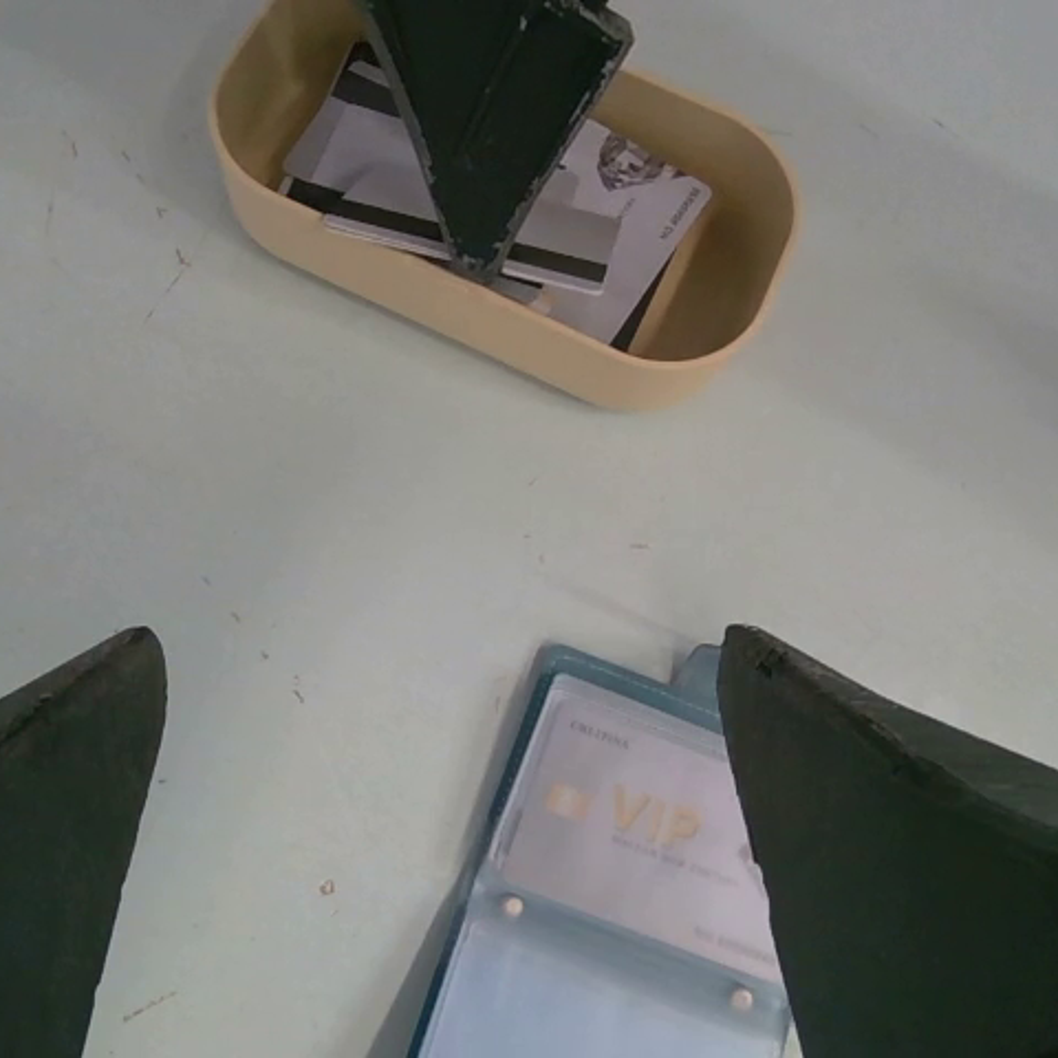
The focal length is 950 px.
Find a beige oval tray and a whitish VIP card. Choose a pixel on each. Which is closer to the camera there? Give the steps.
Beige oval tray: pixel (708, 307), depth ≈ 31.9 cm
Whitish VIP card: pixel (622, 847), depth ≈ 27.3 cm
Depths: 27.3 < 31.9
Closer: whitish VIP card
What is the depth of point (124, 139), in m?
0.339
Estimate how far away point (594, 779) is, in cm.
27.7
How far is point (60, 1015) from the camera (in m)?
0.108
